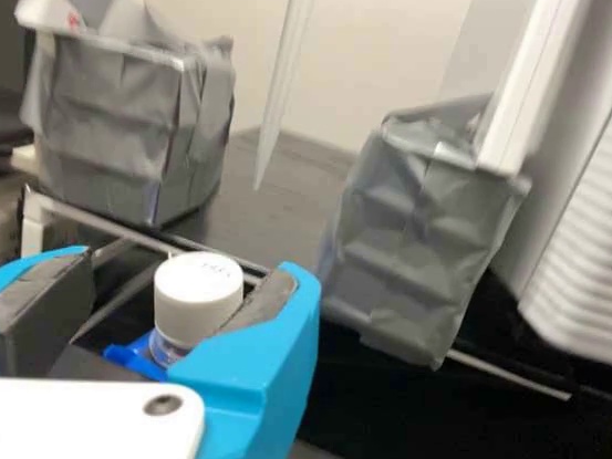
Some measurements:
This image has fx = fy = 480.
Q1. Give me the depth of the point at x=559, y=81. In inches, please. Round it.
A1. 11 in.

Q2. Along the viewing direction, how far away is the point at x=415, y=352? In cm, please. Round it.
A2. 28 cm.

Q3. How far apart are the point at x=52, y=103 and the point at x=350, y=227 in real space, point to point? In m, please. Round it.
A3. 0.21 m.

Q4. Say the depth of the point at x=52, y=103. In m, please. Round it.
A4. 0.32 m.

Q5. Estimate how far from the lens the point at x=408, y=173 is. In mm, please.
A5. 247 mm.

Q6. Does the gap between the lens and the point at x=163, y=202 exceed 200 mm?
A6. Yes.

